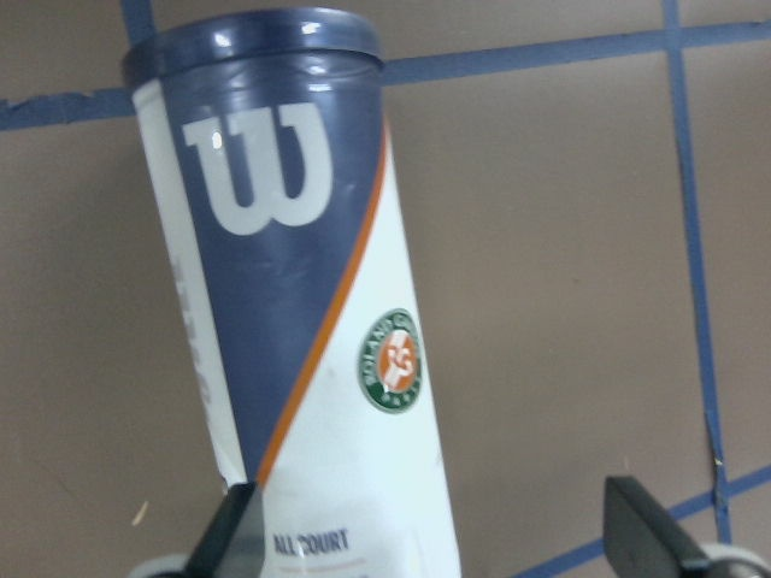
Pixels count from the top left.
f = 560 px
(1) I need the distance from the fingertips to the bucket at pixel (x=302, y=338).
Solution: About 56 mm.
